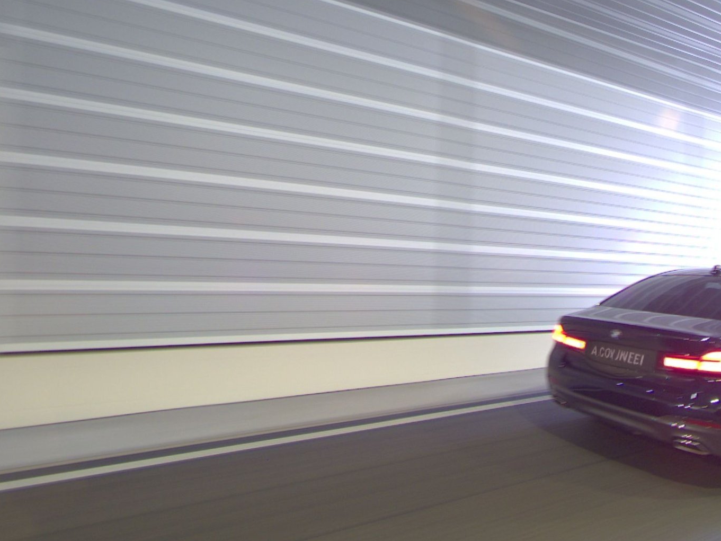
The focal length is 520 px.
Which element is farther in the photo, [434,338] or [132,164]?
[434,338]

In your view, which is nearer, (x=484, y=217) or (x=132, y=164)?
(x=132, y=164)

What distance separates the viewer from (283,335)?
557cm

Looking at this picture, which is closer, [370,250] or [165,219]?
[165,219]

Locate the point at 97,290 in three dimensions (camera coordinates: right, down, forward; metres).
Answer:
(-2.30, 0.16, 4.80)

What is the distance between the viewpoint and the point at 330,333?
228 inches

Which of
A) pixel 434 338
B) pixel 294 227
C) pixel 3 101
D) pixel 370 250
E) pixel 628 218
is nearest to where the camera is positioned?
pixel 3 101

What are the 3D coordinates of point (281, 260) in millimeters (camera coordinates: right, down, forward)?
(-808, -99, 5496)

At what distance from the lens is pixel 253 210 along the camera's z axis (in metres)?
5.35

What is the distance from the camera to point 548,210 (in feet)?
23.4

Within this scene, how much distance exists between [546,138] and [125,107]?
5.22 metres

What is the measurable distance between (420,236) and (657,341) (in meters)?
3.57

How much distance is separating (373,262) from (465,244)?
1.34 m

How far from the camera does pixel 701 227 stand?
8.71 metres

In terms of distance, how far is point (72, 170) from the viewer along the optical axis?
15.4ft

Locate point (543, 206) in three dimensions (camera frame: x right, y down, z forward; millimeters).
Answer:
(2571, -854, 7111)

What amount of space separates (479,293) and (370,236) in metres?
1.70

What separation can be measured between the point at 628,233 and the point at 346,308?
4889mm

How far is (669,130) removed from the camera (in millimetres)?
8306

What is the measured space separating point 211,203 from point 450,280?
2.96 meters

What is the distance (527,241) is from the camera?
7.01 meters

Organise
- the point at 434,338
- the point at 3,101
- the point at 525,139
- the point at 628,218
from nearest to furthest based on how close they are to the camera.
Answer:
the point at 3,101, the point at 434,338, the point at 525,139, the point at 628,218

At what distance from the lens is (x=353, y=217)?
19.1 ft
